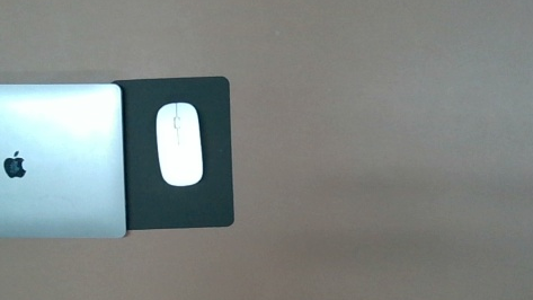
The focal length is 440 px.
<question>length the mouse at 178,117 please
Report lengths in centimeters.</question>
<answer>11.5 cm</answer>
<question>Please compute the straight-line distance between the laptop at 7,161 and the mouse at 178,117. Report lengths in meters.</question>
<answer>0.246 m</answer>
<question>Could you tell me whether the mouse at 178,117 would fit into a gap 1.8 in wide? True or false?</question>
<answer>False</answer>
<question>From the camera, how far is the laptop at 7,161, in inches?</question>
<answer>23.7 in</answer>
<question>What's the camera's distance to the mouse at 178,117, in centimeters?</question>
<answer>60.1 cm</answer>
